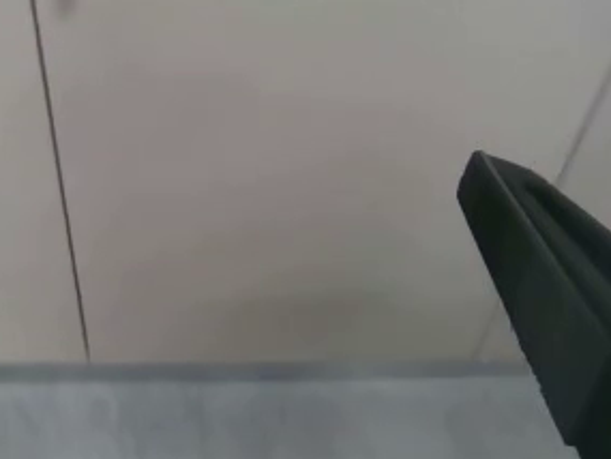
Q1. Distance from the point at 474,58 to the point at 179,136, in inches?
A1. 8.7 in

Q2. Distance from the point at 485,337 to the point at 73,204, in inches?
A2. 18.4 in

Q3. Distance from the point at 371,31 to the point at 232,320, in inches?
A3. 13.4 in

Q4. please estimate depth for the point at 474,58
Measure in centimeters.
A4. 52.8 cm

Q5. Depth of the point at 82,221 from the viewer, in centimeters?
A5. 57.8 cm

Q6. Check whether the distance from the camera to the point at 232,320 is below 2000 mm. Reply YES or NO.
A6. YES

